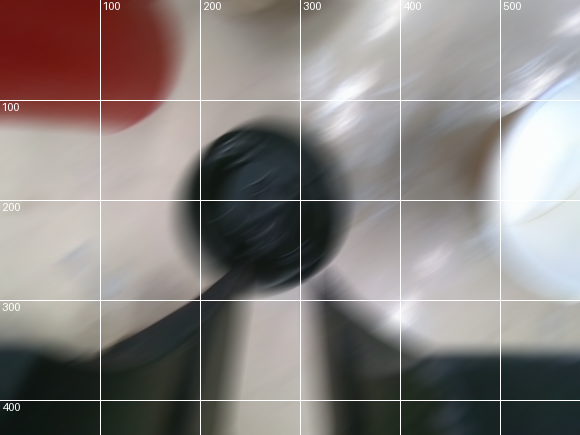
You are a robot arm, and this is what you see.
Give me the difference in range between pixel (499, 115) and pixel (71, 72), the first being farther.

~3.9 centimeters.

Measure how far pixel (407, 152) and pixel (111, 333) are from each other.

~28.0 centimeters.

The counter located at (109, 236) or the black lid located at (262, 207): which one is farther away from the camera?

The counter.

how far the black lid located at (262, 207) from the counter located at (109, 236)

~15.2 centimeters.

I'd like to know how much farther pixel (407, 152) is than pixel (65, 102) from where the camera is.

~4.1 centimeters.

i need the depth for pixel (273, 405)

~28.5 centimeters.

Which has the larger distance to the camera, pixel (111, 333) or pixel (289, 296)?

Pixel (111, 333).

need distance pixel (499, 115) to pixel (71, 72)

~23.3 centimeters.

